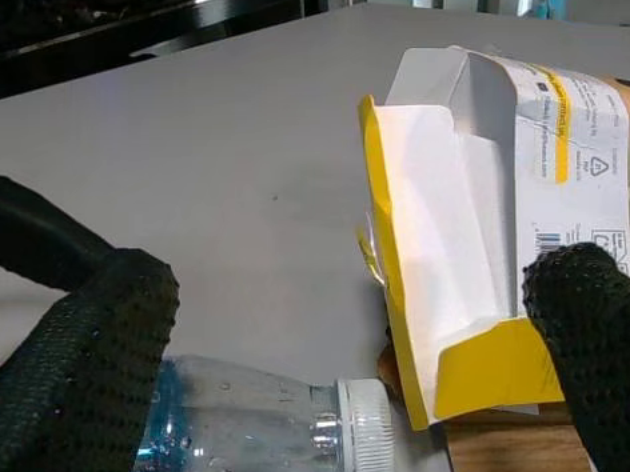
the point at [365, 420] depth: 145mm
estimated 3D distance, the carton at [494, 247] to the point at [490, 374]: 35mm
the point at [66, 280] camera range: 143mm
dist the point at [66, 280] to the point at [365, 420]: 88mm
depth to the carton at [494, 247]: 152mm
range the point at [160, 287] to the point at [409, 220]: 82mm
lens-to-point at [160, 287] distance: 92mm
